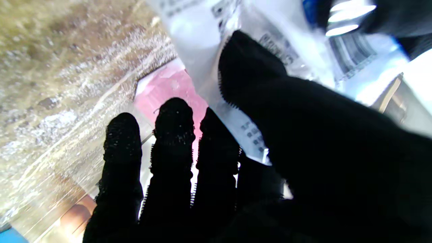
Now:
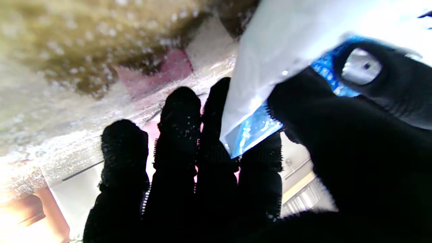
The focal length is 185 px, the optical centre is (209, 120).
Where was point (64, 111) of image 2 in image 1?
[35, 87]
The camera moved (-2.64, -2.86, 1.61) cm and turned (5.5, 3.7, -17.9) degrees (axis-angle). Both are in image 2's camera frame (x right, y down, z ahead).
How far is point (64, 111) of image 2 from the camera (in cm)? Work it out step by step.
In image 1: (35, 87)
Lens distortion: small
Corrected for the turn = (35, 87) rotated by (-5.5, -3.7, 17.9) degrees = (33, 48)
Parallax in y = 48 - 111 = -63 px
Pixels from centre = 48 - 120 = -72 px
Depth = (focal length * move down - pixels from centre * move ahead) / parallax = (185 * (-2.86) - (-72) * 1.61) / (-63) = (-529.1 - (-115.92)) / (-63) = -413.18 / (-63) = 6.6 cm
